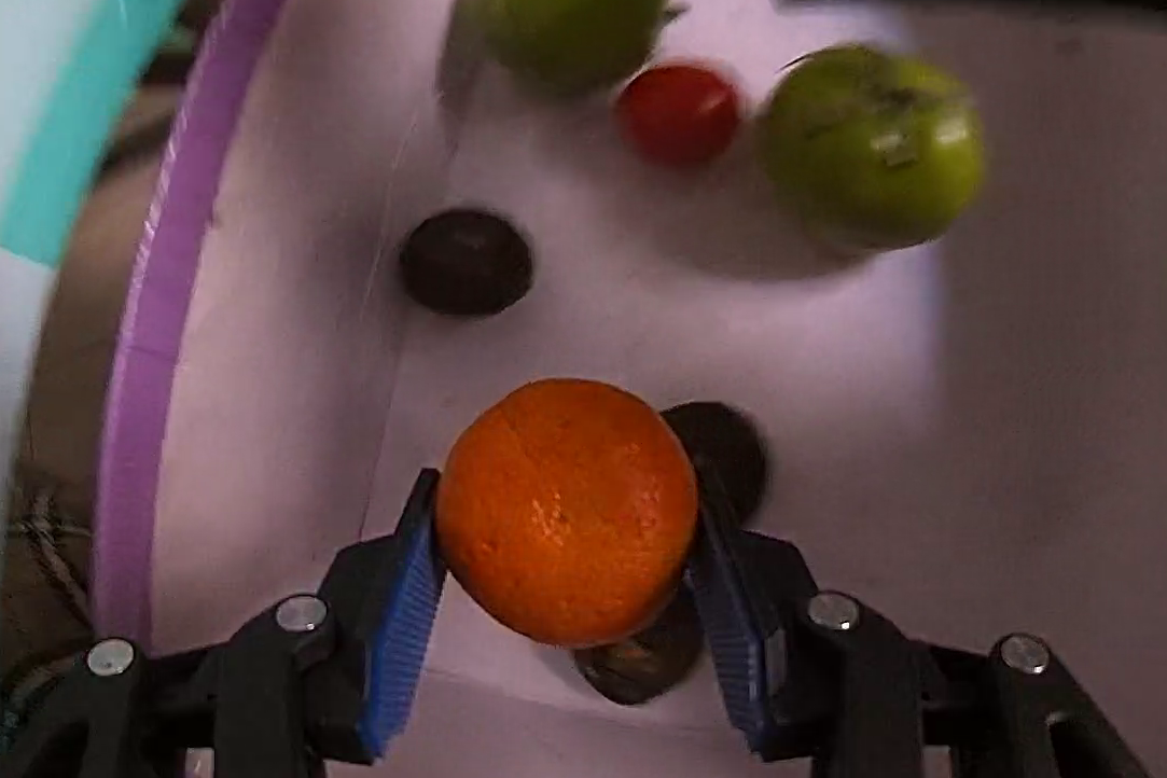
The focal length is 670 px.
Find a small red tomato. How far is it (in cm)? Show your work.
Pixel: (674, 113)
Edges: (615, 115), (741, 115)
Size in the image = 741 - 615 = 126 px
True size: about 3.5 cm
Distance from the camera = focal length * true size / size in the image = 670 * 3.5 / 126 = 18.6 cm
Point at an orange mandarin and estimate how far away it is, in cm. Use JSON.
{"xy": [567, 513], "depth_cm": 9.6}
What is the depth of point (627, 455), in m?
0.101
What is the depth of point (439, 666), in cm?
18.1
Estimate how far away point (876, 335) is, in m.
0.181
